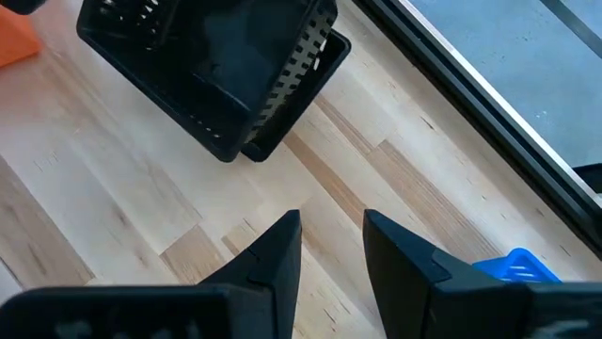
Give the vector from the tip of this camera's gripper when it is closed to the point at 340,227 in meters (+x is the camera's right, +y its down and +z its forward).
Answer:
(0.020, 0.030, 0.151)

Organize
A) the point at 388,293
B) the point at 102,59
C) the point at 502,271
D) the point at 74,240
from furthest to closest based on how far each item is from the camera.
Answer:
the point at 102,59 → the point at 74,240 → the point at 502,271 → the point at 388,293

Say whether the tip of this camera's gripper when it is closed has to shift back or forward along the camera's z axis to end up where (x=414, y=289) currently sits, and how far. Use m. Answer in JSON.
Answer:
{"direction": "back", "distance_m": 0.041}

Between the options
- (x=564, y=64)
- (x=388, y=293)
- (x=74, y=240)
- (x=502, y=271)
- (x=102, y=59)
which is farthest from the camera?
(x=564, y=64)

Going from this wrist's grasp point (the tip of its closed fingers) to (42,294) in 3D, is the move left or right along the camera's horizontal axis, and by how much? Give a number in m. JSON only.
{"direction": "left", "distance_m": 0.040}

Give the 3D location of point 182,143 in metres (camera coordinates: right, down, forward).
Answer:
(-0.105, -0.023, 0.260)

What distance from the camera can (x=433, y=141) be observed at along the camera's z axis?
0.28 m

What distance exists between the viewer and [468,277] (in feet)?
0.20

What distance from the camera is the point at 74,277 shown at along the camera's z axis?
0.766ft

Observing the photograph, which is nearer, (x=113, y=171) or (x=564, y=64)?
(x=113, y=171)

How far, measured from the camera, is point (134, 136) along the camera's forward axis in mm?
256

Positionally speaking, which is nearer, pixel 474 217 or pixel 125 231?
pixel 125 231

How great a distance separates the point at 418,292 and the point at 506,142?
0.845 ft

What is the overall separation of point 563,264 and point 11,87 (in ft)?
1.64

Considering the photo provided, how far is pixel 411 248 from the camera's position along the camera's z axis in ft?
0.25

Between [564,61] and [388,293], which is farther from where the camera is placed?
[564,61]

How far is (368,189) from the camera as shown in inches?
10.56

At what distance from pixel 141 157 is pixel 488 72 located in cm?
142.8

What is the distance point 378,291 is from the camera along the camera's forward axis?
9.0cm

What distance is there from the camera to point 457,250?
0.26m

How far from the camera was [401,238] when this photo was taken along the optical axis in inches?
3.19

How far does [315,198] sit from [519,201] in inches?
7.36

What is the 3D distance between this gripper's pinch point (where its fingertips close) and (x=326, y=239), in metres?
0.15

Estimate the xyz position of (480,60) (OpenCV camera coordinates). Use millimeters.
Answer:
(741, -464, 1281)

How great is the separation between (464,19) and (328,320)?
147.7 centimetres

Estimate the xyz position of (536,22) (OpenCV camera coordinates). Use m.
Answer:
(1.031, -0.661, 1.345)

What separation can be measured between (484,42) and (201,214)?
1.48m
